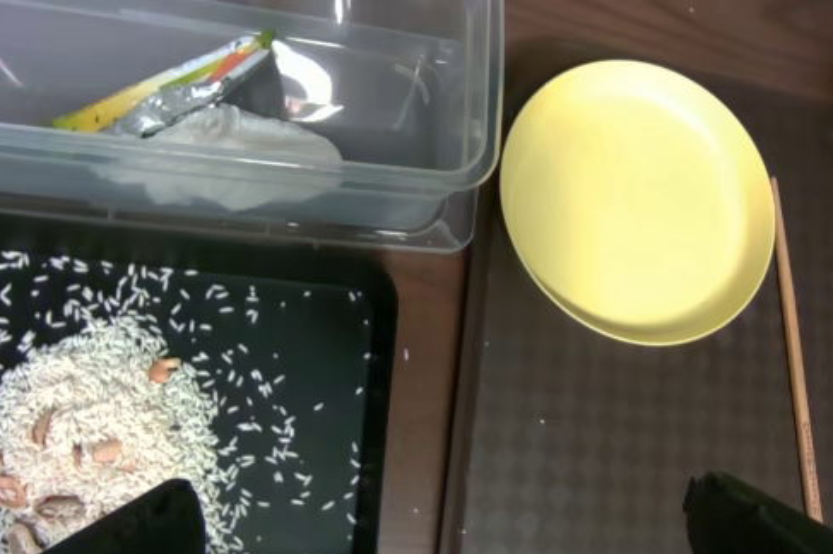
[request] Is the plate's width under 100 millimetres? True or false?
[reply] False
[request] How far into the scene is the black tray near 320,339, counting from the camera? Report lengths in millimetres. Just the number.
[reply] 313
[request] At what distance from the camera does the plate appear? Report lengths in millimetres. Just the number.
[reply] 363
